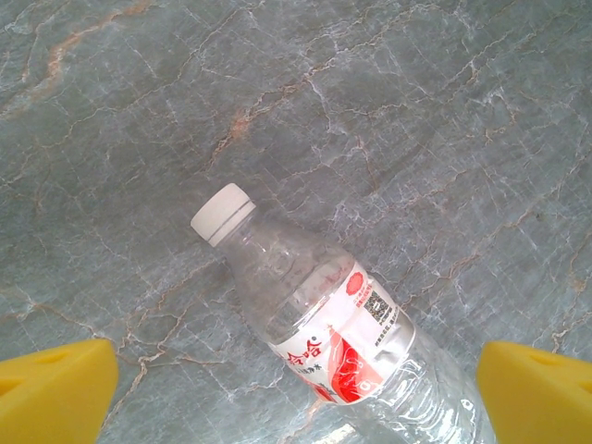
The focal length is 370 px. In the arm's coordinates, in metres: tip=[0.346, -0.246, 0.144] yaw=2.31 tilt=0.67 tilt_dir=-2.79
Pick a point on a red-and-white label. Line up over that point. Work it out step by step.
Red-and-white label: at (354, 342)
Where the gripper would land: (244, 321)
Offset right in the image ≈ 0.047 m
Offset up in the image ≈ -0.009 m
Image right, in the arm's axes = (cos(yaw), sin(yaw)) = (cos(2.31), sin(2.31)) = (-0.674, 0.739)
Image up, in the arm's axes = (-sin(yaw), cos(yaw)) = (-0.739, -0.674)
Move = offset right × image right + offset up × image up = 0.047 × (-0.674, 0.739) + (-0.009) × (-0.739, -0.674) = (-0.025, 0.041) m
Goal = tip + move = (0.346, -0.246) + (-0.025, 0.041) = (0.321, -0.205) m
Distance to move = √((-0.025)² + 0.041²) = 0.048 m
Lined up before the move (within 0.02 m)? 0.048 ≥ 0.02, so no
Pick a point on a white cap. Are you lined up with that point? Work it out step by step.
White cap: at (231, 205)
Where the gripper would land: (244, 321)
Offset right in the image ≈ -0.009 m
Offset up in the image ≈ 0.057 m
Image right, in the arm's axes = (cos(yaw), sin(yaw)) = (cos(2.31), sin(2.31)) = (-0.674, 0.739)
Image up, in the arm's axes = (-sin(yaw), cos(yaw)) = (-0.739, -0.674)
Move = offset right × image right + offset up × image up = -0.009 × (-0.674, 0.739) + 0.057 × (-0.739, -0.674) = (-0.036, -0.045) m
Goal = tip + move = (0.346, -0.246) + (-0.036, -0.045) = (0.310, -0.291) m
Distance to move = √((-0.036)² + (-0.045)²) = 0.058 m
Lined up (within 0.02 m)? 0.058 ≥ 0.02, so no
